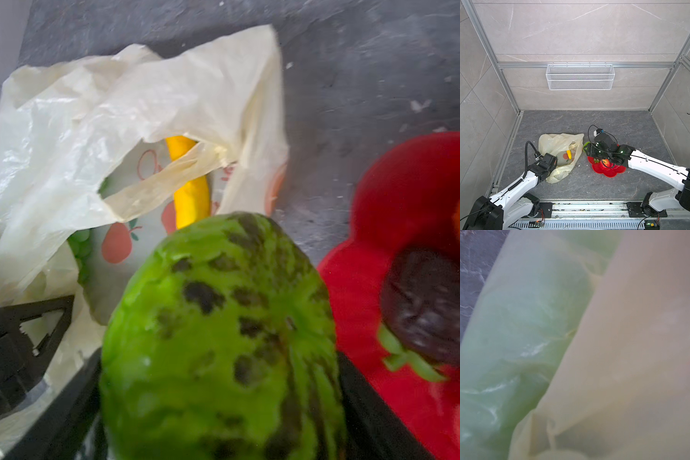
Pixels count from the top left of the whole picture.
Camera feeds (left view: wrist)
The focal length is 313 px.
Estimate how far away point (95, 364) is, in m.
0.077
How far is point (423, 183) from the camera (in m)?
0.195
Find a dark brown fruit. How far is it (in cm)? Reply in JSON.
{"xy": [438, 307], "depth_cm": 16.6}
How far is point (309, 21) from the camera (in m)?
0.292
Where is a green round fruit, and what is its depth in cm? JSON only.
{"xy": [220, 330], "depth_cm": 6.4}
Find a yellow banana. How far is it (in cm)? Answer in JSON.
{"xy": [189, 190], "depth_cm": 28.6}
